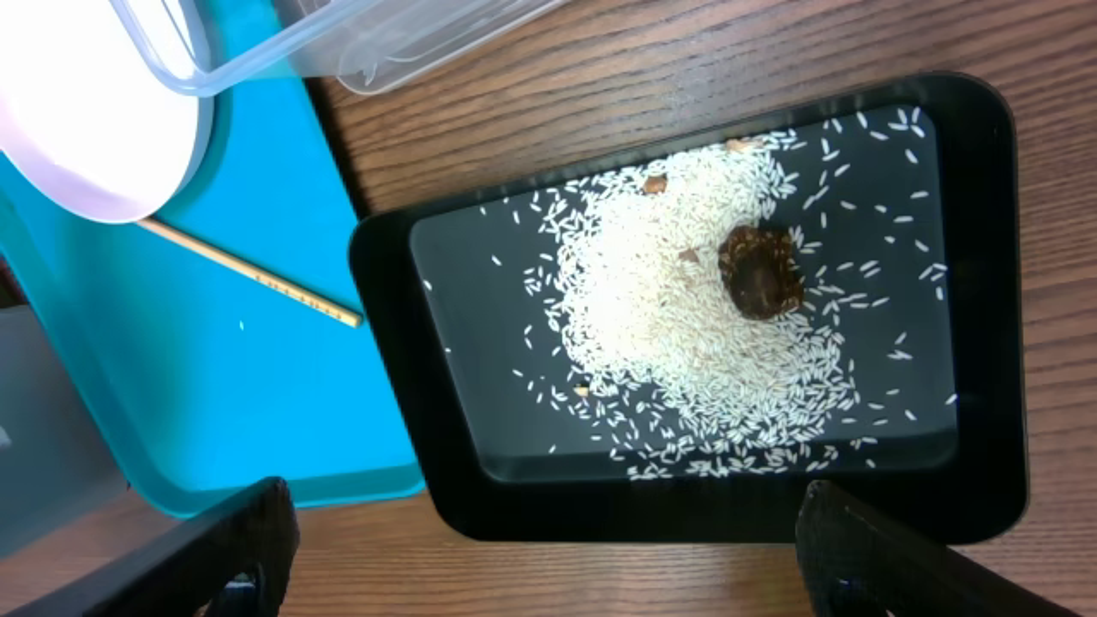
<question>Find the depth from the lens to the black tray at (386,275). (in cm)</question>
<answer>The camera is 29.4 cm from the black tray at (386,275).</answer>
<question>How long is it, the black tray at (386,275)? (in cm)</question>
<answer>About 27.3 cm.</answer>
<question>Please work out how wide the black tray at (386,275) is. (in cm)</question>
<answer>Just about 19.4 cm.</answer>
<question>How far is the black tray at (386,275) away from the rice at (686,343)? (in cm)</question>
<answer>I'd say 15.8 cm.</answer>
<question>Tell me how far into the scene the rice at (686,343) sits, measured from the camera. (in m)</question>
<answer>The camera is 0.273 m from the rice at (686,343).</answer>
